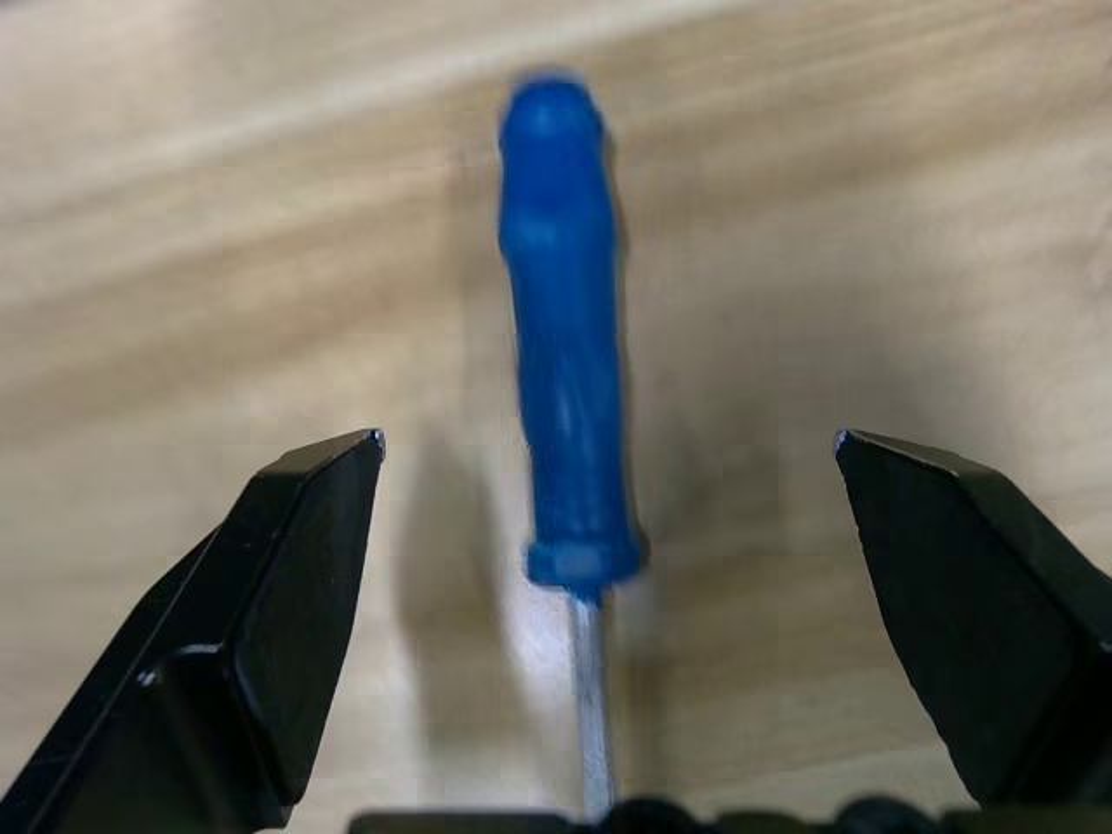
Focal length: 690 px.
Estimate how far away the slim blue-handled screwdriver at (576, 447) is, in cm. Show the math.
Actual size ≈ 1.6 cm
Edge pixels: (529, 451), (623, 444)
Apparent size = √((623 - 529)² + (451 - 444)²) = 94 px
Distance from the camera = focal length × actual size / apparent size = 690 × 1.6 / 94 = 11.7 cm
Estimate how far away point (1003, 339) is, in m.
0.120
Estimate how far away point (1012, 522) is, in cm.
7.1
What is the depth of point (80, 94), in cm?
14.3
